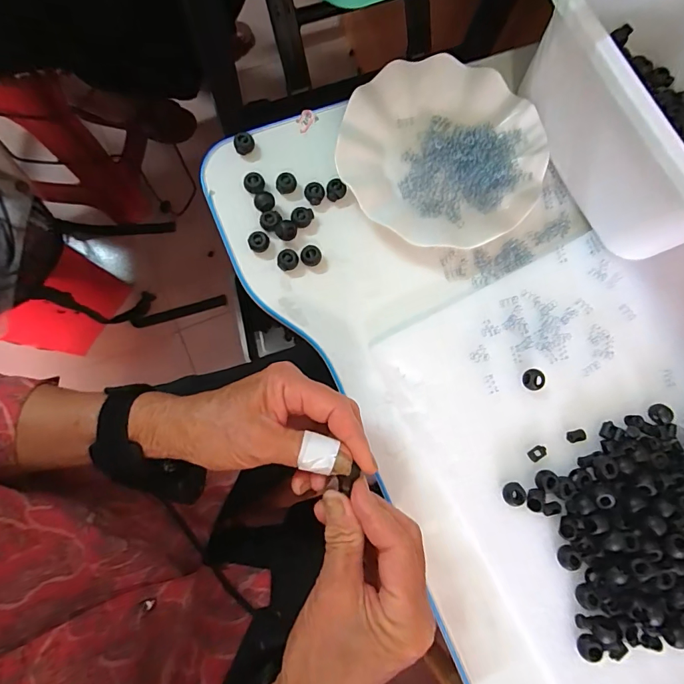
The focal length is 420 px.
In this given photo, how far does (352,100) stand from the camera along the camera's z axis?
370mm

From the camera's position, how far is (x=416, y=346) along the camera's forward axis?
35.4 centimetres

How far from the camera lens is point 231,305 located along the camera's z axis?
1.008 m

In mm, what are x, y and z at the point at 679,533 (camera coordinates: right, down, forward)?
(262, 148, 320)

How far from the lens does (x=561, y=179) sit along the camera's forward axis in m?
0.395

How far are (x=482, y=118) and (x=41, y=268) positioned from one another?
687 mm

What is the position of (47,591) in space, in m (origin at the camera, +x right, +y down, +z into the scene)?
(-0.184, 0.155, 0.274)

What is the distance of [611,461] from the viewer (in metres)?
0.331

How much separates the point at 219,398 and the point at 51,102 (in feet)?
2.272

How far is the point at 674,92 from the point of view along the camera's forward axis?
15.63 inches

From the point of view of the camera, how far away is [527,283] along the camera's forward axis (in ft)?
1.204

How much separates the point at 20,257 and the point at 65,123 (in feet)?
0.805

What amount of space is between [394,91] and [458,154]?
0.086 metres

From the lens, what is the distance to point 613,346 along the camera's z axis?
364mm

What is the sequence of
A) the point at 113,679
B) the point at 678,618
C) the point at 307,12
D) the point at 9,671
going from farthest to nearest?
the point at 307,12
the point at 678,618
the point at 113,679
the point at 9,671

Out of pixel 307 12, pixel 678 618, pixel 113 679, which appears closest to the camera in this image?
pixel 113 679

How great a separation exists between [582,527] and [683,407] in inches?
5.57

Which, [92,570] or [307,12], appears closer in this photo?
[92,570]

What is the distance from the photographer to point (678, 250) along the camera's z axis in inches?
14.54

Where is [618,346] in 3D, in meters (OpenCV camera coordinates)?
(0.248, 0.004, 0.364)

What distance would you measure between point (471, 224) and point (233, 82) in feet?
3.468

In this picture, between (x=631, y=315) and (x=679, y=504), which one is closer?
(x=679, y=504)

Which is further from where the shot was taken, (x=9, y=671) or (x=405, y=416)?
(x=405, y=416)
